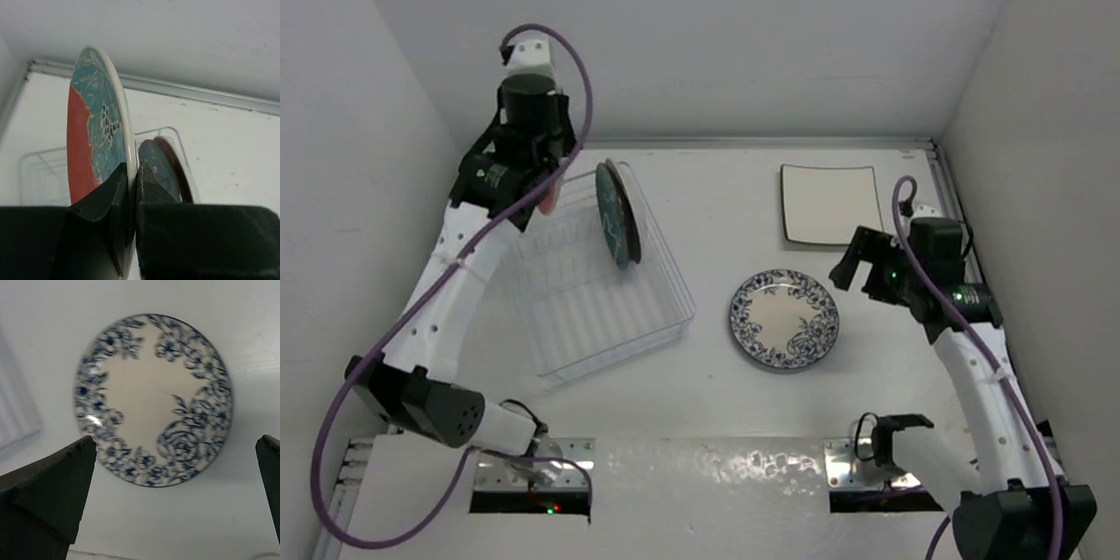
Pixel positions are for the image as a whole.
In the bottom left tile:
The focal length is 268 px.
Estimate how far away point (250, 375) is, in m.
0.306
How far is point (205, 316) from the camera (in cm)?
31.7
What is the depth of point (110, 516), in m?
0.388
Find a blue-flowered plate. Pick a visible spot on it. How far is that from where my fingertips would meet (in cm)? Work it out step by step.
Where the fingertips would meet: pixel (175, 440), depth ≈ 14.9 cm
Blue-flowered plate: pixel (155, 401), depth ≈ 34.2 cm
Ahead = object depth - fingertip depth = 34.2 - 14.9 = 19.3 cm
Right of the fingertips ≈ -2.8 cm
Down from the fingertips ≈ -2.1 cm
Distance = sqrt(ahead^2 + right^2 + down^2) = sqrt(19.3^2 + (-2.8)^2 + (-2.1)^2) = 19.6 cm
